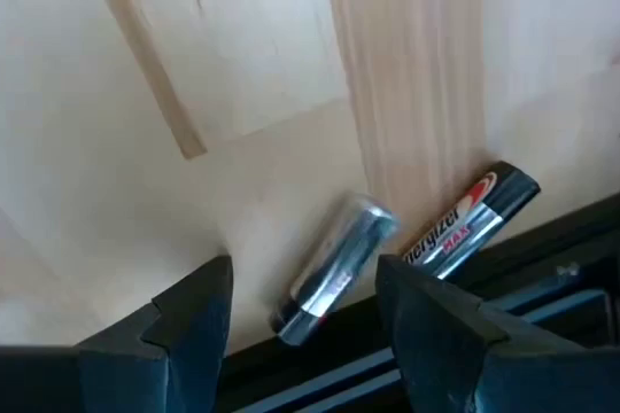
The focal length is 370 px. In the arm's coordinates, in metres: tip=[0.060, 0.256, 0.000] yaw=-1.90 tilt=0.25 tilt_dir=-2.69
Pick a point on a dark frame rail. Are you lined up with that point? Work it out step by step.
Dark frame rail: at (539, 286)
Going straight down, the gripper lands at: (304, 271)
Gap right in the image ≈ 0.072 m
Gap up in the image ≈ -0.005 m
Image right, in the arm's axes = (cos(yaw), sin(yaw)) = (cos(-1.90), sin(-1.90)) = (-0.323, -0.946)
Image up, in the arm's axes = (-sin(yaw), cos(yaw)) = (0.946, -0.323)
Move = gap right * image right + gap up * image up = 0.072 * (-0.323, -0.946) + (-0.005) * (0.946, -0.323) = (-0.028, -0.066) m
New position = tip + move = (0.060, 0.256) + (-0.028, -0.066) = (0.032, 0.190) m
Distance to move = sqrt((-0.028)^2 + (-0.066)^2) = 0.072 m
Lined up (within 0.02 m)? 0.072 >= 0.02, so no
